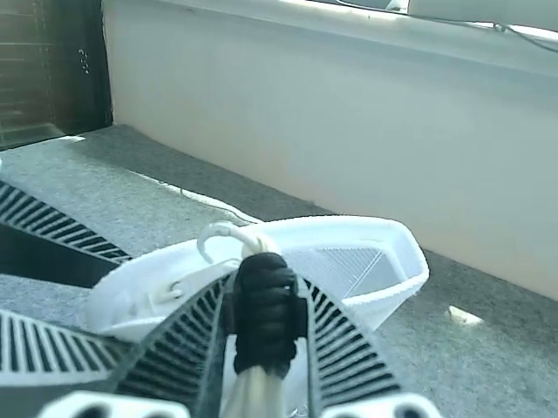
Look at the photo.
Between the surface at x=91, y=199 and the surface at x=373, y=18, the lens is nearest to the surface at x=373, y=18.
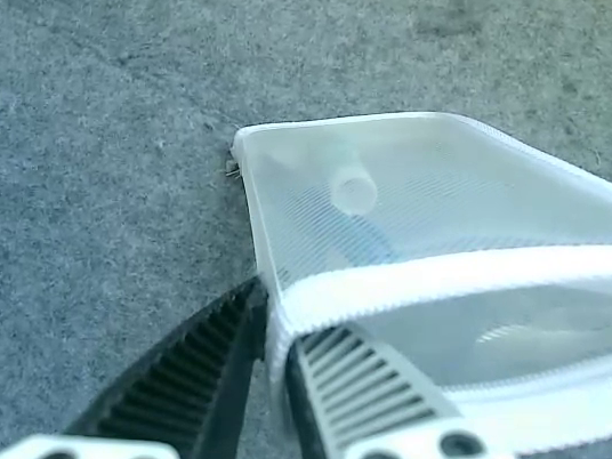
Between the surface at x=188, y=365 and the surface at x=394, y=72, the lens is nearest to the surface at x=188, y=365.
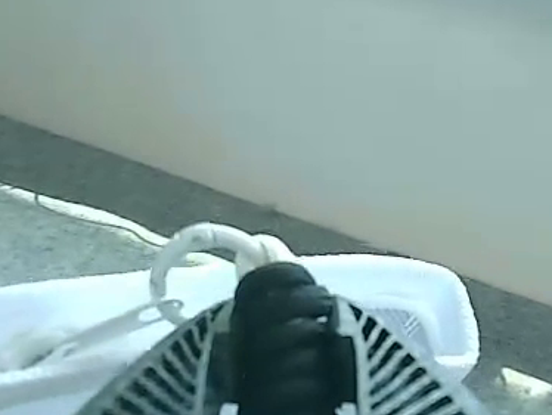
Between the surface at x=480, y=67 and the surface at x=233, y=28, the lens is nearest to the surface at x=480, y=67.
